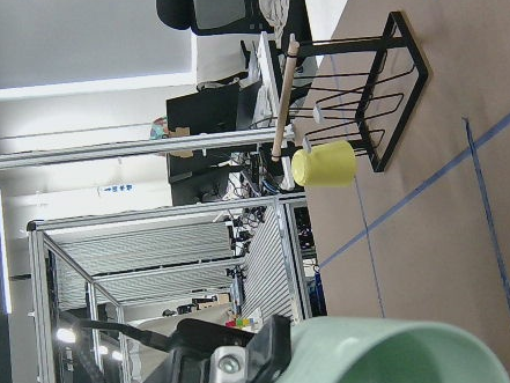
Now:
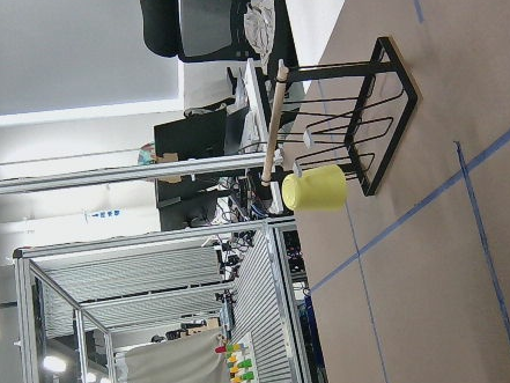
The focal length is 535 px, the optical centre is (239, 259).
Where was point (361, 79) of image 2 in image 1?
[373, 54]
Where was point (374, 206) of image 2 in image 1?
[383, 183]
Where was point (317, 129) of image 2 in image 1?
[327, 104]
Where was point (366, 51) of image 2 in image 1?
[378, 26]
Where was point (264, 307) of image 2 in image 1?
[274, 282]
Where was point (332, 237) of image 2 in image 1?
[341, 214]
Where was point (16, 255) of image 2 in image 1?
[30, 227]
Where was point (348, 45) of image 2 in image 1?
[361, 20]
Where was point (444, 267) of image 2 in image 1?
[450, 244]
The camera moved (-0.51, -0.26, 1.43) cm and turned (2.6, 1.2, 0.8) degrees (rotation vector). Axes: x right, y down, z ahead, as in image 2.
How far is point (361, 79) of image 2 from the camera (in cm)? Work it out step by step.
Same point in image 1: (373, 54)
Lens distortion: small
With the camera's turn undone = (373, 54) rotated by (-2.6, -1.2, -0.8) degrees = (356, 81)
Disparity in x = 356 - 361 = -5 px, too small to triangulate
Depth ≈ 89.5 cm
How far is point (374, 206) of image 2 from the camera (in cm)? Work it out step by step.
Same point in image 1: (383, 183)
Lens distortion: small
With the camera's turn undone = (383, 183) rotated by (-2.6, -1.2, -0.8) degrees = (369, 206)
Disparity in x = 369 - 374 = -5 px, too small to triangulate
Depth ≈ 91.9 cm
